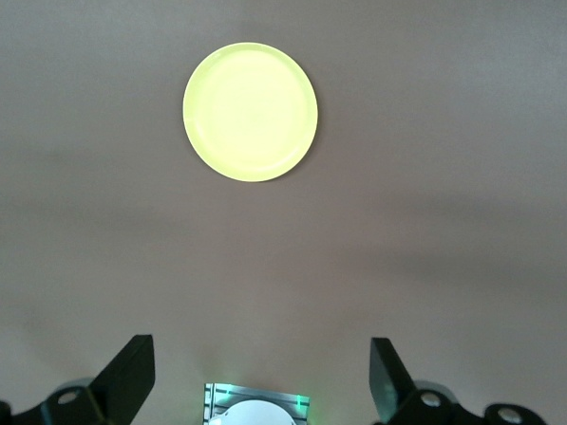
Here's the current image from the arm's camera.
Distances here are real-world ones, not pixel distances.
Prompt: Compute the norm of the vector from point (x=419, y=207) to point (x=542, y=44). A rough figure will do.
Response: They're about 26 centimetres apart.

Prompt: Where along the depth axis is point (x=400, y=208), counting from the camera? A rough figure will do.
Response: I'd say 54 centimetres.

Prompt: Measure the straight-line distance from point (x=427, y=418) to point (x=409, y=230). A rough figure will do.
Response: Just about 48 centimetres.

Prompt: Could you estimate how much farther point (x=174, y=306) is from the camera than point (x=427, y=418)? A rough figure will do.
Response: That's about 53 centimetres.

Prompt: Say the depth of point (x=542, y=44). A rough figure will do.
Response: It's 46 centimetres away.

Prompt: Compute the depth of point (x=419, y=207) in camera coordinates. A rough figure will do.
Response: 54 centimetres from the camera.

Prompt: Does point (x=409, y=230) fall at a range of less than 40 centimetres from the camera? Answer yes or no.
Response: no

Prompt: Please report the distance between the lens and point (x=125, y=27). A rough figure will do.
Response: Close to 50 centimetres.

